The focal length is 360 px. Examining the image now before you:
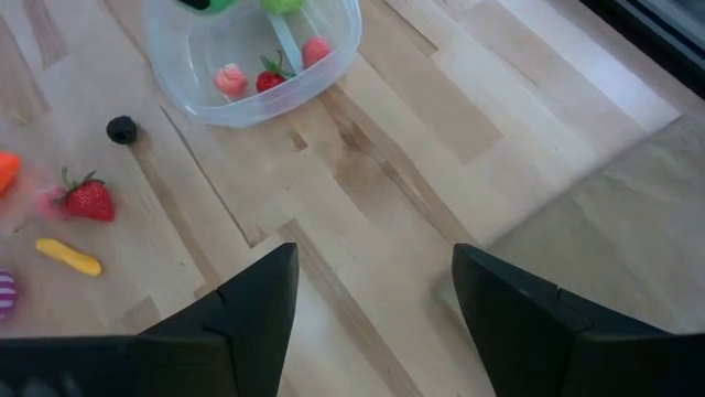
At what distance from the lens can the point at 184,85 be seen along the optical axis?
336 millimetres

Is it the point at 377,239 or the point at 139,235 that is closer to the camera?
the point at 377,239

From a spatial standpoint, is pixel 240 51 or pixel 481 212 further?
pixel 240 51

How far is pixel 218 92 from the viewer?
1.085ft

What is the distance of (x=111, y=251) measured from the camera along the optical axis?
30.1cm

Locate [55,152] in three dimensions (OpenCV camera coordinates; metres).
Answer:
(-0.278, -0.044, 0.333)

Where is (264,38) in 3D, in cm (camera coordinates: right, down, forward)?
(-8.3, -15.5, 34.3)

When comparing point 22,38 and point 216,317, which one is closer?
point 216,317

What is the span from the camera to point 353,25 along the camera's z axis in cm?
28.7

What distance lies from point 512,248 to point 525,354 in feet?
0.69

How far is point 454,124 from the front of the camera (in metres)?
0.30

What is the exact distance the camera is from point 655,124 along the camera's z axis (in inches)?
11.22

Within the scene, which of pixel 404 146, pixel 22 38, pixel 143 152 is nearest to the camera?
pixel 404 146

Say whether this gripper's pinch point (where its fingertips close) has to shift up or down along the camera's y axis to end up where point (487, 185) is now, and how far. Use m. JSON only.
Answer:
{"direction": "up", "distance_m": 0.030}

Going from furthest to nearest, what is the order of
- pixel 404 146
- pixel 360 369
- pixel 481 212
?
pixel 404 146, pixel 481 212, pixel 360 369

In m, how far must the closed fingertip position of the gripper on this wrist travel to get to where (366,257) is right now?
0.17

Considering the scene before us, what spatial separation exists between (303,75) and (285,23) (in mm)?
112

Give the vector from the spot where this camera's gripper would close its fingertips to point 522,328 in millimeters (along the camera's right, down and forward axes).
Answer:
(25, 8, -37)

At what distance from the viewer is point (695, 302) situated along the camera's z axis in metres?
0.24

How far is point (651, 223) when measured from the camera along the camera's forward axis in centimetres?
26.0

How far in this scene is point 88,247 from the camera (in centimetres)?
30.4

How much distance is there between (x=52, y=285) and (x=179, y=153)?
0.493 feet

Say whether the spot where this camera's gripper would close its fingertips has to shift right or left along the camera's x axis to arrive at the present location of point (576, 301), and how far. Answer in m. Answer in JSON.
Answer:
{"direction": "right", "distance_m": 0.034}

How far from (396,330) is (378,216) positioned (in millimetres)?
87

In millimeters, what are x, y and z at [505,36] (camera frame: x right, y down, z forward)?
(139, -146, 320)

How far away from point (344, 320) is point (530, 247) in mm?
148

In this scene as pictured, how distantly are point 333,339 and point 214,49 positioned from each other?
28.8cm
